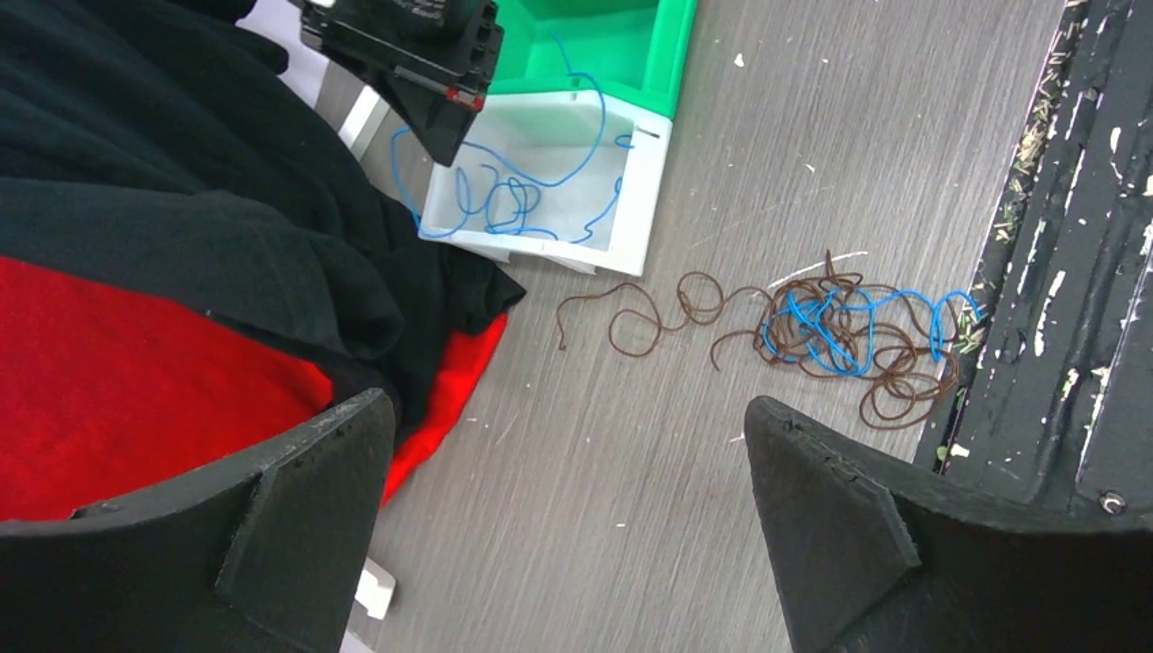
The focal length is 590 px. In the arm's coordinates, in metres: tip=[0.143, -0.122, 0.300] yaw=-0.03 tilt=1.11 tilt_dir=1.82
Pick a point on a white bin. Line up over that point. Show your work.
White bin: at (539, 125)
Where the gripper would land: (782, 416)
Gap right in the image ≈ -0.165 m
Gap up in the image ≈ 0.233 m
Image right, in the arm's axes = (cos(yaw), sin(yaw)) = (cos(-0.03), sin(-0.03)) = (1.000, -0.030)
Image up, in the arm's axes = (-sin(yaw), cos(yaw)) = (0.030, 1.000)
Move = gap right · image right + gap up · image up = -0.165 · (1.000, -0.030) + 0.233 · (0.030, 1.000) = (-0.158, 0.238) m
Goal = tip + move = (0.143, -0.122) + (-0.158, 0.238) = (-0.015, 0.116) m
Distance to move = √((-0.158)² + 0.238²) = 0.286 m
Lined up already (within 0.02 m)? 0.286 ≥ 0.02, so no
